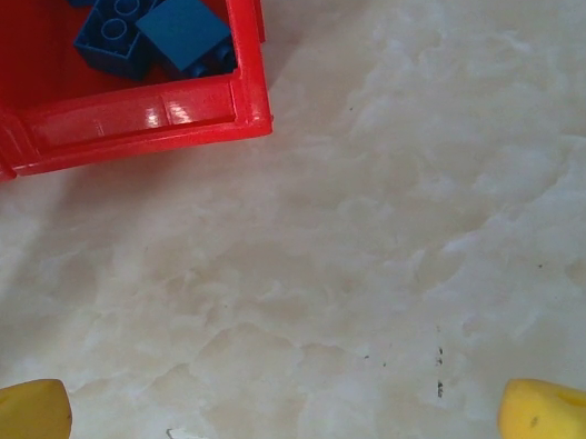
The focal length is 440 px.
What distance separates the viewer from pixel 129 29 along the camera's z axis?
225 mm

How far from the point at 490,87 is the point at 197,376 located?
0.206 metres

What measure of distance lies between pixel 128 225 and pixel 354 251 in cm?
11.2

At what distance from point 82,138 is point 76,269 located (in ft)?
0.213

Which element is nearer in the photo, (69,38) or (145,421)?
(145,421)

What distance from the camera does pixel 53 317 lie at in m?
0.204

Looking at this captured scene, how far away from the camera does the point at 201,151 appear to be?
0.747ft

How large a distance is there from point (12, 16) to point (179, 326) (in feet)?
0.530

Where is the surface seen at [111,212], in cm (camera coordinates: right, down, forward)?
(-9.2, -0.3, 21.9)

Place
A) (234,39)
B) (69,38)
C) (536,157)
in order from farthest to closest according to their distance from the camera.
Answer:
(69,38) → (536,157) → (234,39)

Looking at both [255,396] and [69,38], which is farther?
[69,38]

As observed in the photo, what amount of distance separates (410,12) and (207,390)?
226 millimetres

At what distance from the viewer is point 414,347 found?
0.631ft

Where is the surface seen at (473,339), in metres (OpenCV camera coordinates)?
(0.080, 0.053, 0.192)

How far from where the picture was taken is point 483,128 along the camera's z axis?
225mm

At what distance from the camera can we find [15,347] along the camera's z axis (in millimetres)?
200

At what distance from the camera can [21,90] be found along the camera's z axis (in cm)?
19.4

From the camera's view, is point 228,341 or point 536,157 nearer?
point 228,341

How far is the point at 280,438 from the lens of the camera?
0.601ft

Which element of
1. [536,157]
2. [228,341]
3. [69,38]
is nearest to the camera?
[228,341]

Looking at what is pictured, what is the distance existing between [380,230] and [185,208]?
0.097m

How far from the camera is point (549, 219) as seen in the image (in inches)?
8.19

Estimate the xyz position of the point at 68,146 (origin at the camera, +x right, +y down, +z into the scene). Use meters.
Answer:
(-0.100, -0.033, 0.193)
